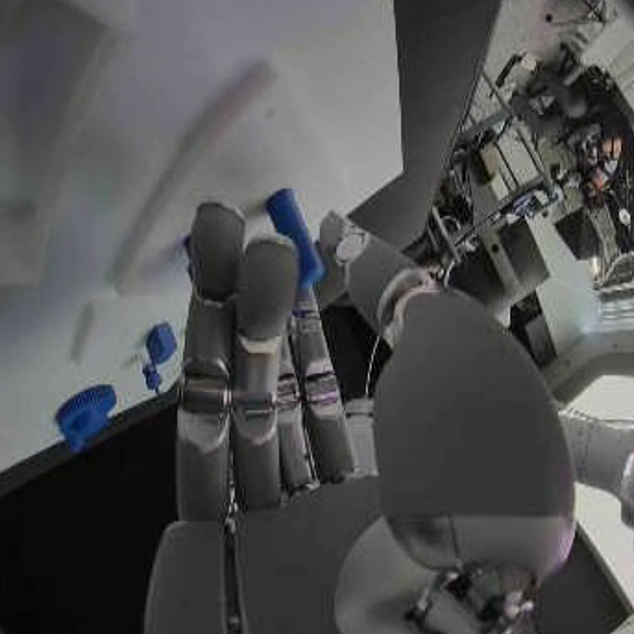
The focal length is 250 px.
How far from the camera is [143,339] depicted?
0.167 metres

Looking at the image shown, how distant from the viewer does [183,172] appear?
3.41 inches

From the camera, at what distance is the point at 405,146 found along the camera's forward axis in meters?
0.174

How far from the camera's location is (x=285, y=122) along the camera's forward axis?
3.80 inches

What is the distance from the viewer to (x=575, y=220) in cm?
173.3

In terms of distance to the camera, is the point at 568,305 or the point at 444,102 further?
the point at 568,305

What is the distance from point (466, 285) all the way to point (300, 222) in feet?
4.105

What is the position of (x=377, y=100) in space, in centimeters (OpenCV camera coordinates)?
(2.8, -9.2, 11.0)

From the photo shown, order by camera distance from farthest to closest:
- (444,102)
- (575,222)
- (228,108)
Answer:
(575,222), (444,102), (228,108)

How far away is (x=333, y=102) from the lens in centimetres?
9.9

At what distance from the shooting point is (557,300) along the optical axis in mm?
2277

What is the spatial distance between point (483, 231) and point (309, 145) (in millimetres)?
1279

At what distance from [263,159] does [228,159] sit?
0.019m

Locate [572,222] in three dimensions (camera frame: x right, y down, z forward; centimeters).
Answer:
(287.8, -95.9, 179.7)

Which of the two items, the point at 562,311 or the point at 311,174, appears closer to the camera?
the point at 311,174

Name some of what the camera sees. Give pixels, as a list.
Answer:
- gear [80, 420]

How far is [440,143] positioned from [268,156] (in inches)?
6.90

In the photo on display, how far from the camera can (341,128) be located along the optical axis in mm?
117
